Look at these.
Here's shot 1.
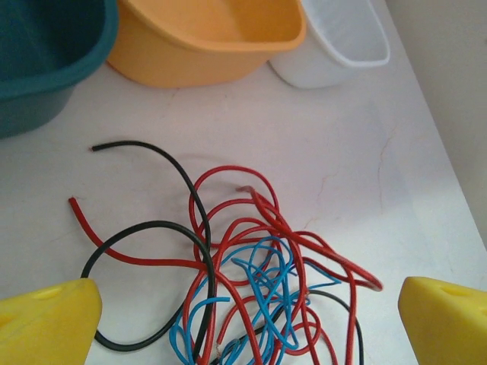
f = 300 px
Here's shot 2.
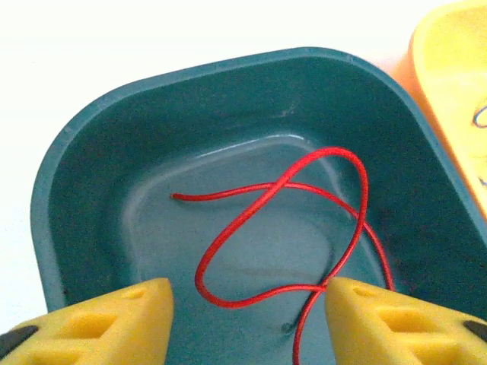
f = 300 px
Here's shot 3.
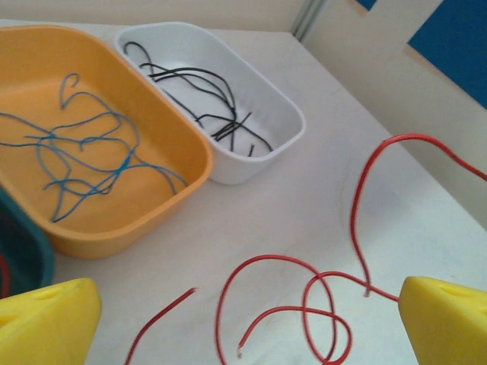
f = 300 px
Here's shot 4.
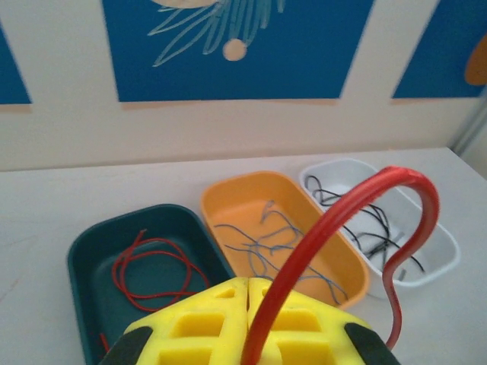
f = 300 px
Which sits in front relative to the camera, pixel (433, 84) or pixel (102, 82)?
pixel (102, 82)
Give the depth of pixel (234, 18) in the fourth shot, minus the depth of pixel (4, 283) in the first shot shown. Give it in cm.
31.6
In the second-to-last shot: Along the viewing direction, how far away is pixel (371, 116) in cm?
62.7
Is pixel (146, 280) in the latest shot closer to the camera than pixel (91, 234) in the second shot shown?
no
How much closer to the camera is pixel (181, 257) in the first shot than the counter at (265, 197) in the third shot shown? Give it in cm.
19.2
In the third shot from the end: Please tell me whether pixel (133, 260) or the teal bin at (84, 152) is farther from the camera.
pixel (133, 260)
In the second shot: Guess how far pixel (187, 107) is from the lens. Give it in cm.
13.4
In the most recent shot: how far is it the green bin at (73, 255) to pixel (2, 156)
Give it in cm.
28.8
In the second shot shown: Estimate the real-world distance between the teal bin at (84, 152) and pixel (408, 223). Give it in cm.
15.7
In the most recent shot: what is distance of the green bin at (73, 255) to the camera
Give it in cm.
34.6
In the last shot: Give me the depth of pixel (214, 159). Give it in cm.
62.2
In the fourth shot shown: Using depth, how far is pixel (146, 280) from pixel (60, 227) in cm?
16.6
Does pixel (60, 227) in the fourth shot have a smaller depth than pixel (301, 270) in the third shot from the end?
no
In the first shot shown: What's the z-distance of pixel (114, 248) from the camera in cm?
16.3
